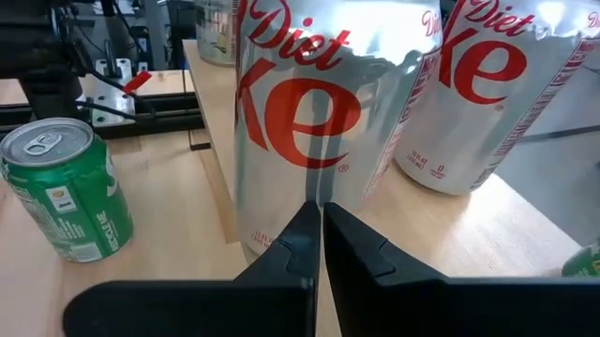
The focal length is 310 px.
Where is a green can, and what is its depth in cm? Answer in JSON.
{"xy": [66, 187], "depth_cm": 21.2}
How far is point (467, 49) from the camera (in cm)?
14.9
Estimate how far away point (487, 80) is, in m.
0.147
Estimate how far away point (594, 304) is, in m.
0.035
